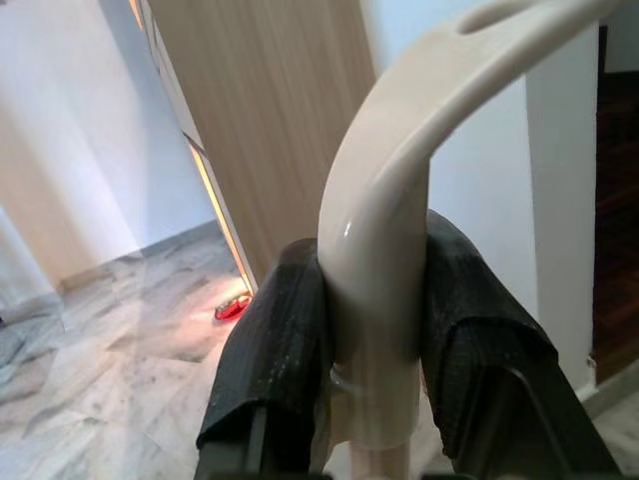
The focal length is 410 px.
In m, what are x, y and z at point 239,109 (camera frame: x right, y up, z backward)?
(-0.171, 0.269, -0.874)

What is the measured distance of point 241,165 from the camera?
91.0 cm

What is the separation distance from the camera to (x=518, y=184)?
2.274ft

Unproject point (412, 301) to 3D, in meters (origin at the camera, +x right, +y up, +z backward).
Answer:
(0.017, -0.012, -0.074)

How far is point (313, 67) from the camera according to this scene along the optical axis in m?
0.902

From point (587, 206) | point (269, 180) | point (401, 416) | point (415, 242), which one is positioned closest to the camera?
point (415, 242)

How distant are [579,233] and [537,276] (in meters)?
0.110

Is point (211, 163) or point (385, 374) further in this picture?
point (211, 163)

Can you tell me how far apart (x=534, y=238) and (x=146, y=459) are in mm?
1203

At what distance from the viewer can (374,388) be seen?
3.40 inches

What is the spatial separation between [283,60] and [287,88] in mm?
58

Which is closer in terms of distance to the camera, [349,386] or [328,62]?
[349,386]

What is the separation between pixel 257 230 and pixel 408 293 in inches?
35.98

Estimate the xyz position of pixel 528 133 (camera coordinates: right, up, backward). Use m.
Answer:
(0.326, 0.156, -0.625)

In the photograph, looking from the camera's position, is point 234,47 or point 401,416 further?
point 234,47

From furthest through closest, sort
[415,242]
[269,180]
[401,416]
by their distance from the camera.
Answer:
1. [269,180]
2. [401,416]
3. [415,242]

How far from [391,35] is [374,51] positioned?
0.263ft

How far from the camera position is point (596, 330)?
912 mm

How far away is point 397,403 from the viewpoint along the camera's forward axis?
9.1cm

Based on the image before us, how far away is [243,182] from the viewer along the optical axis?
0.923 m

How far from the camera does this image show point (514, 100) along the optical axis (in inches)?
24.45

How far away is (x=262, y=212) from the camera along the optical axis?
961 mm
